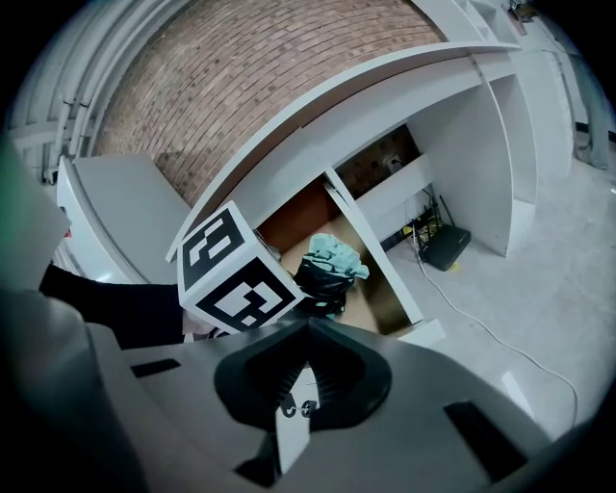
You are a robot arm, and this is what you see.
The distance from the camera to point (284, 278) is 9.7 centimetres.
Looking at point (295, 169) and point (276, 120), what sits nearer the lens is point (276, 120).
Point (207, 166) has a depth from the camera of 64.9 centimetres.
